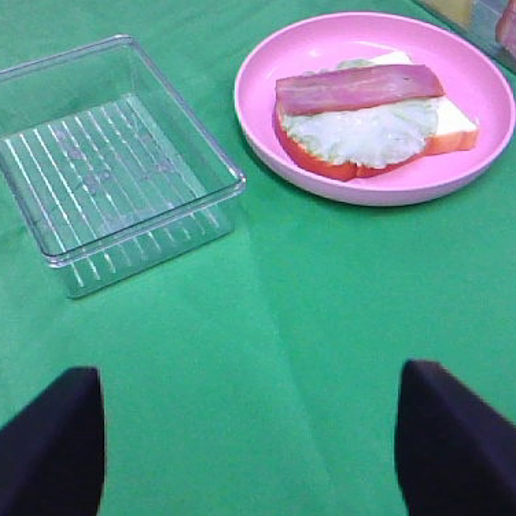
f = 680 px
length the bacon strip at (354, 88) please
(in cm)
12.4 cm
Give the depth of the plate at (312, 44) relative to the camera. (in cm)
57.5 cm
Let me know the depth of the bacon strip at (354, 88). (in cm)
51.7 cm
